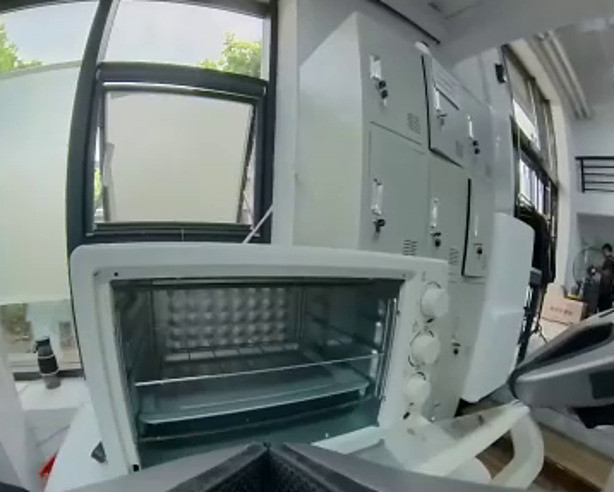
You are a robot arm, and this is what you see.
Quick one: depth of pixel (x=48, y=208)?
0.854m

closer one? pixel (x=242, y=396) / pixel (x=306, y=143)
pixel (x=242, y=396)

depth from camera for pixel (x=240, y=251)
0.209m

